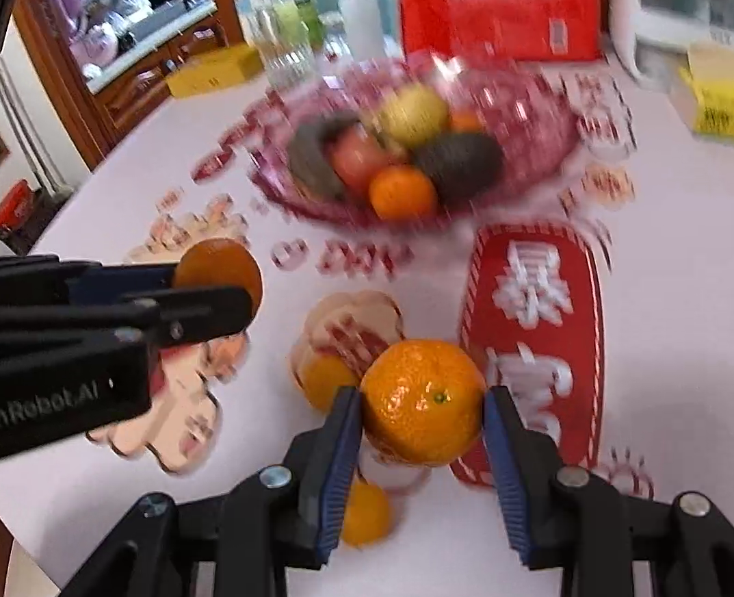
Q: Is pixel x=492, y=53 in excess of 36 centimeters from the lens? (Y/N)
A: Y
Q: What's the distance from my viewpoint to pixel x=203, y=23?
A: 152.2 centimeters
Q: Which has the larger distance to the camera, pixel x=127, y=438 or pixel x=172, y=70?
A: pixel x=172, y=70
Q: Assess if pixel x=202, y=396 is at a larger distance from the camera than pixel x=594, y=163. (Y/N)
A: N
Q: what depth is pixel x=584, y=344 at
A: 24.1 centimeters
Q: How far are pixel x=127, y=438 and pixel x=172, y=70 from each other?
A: 170.9 centimeters
